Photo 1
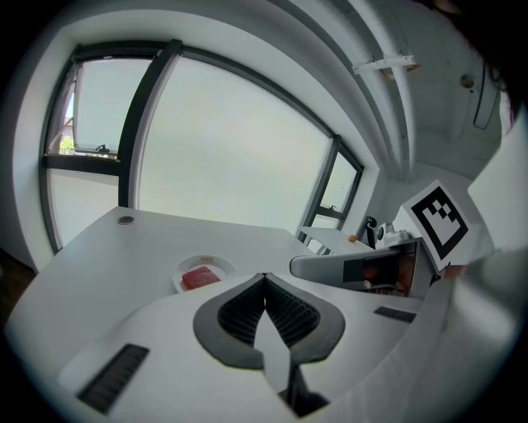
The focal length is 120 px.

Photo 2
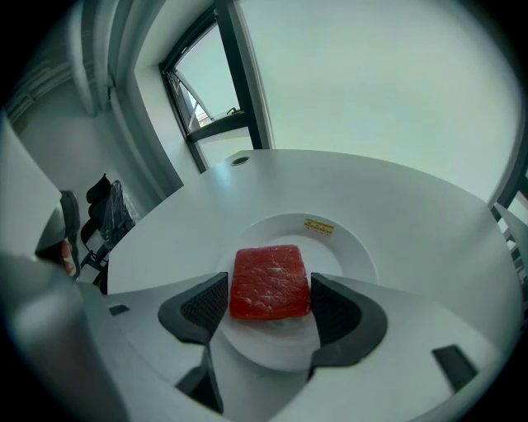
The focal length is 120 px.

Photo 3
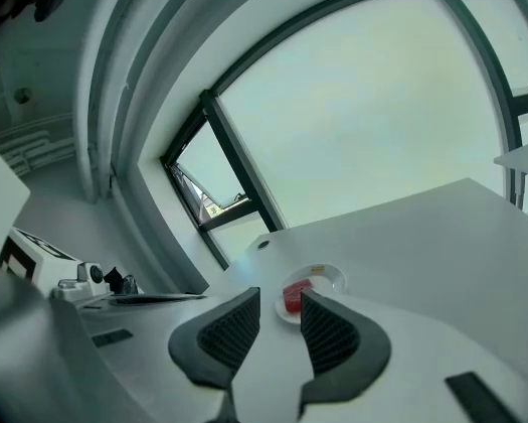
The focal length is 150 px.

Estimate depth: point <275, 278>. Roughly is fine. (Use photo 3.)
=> 39 cm
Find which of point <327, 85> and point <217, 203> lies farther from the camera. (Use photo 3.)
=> Point <217, 203>
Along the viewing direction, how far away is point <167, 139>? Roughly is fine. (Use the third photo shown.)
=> 119 cm
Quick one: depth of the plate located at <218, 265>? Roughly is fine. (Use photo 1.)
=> 31 cm
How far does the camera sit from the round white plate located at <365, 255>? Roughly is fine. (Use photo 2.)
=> 10 cm
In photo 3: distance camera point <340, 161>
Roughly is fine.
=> 75 cm
